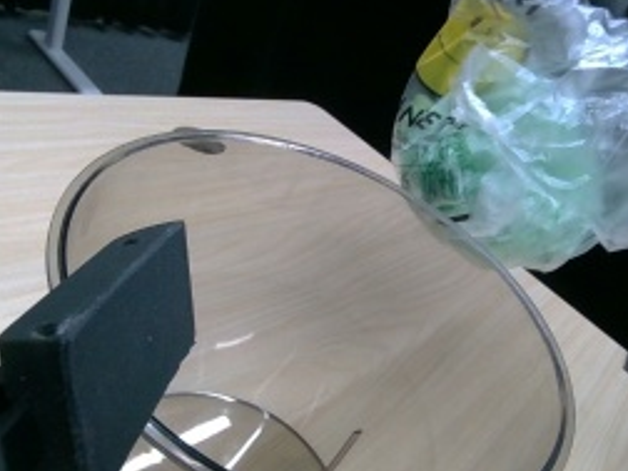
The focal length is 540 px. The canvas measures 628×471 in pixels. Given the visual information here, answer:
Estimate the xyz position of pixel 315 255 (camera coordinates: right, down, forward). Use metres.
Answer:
(0.001, 0.009, 0.253)

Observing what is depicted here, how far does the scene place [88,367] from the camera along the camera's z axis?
0.223ft

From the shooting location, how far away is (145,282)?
0.269 feet

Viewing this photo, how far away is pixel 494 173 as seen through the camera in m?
0.239

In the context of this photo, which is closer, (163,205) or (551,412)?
(551,412)

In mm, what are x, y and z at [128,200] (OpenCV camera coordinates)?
(-61, -12, 186)

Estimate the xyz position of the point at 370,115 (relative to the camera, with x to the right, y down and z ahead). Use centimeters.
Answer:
(14.6, -30.7, 137.0)

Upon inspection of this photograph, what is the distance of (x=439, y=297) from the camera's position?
233mm

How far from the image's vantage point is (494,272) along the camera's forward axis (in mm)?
218

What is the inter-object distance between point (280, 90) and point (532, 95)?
4.454 feet

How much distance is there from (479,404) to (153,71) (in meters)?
2.207

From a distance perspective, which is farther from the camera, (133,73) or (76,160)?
(133,73)

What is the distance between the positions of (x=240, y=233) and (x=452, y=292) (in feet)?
0.310

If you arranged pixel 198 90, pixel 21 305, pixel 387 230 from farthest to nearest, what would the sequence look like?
pixel 198 90 > pixel 21 305 > pixel 387 230

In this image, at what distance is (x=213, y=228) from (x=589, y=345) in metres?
0.446

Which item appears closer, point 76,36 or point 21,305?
point 21,305

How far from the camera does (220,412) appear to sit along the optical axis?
0.305 metres

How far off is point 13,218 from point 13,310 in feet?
0.264

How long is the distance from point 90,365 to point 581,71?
23.7cm

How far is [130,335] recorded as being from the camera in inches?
3.09

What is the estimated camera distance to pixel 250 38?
1469mm

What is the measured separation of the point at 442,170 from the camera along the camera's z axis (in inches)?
9.90

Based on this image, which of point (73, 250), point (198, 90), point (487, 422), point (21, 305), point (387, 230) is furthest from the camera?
point (198, 90)
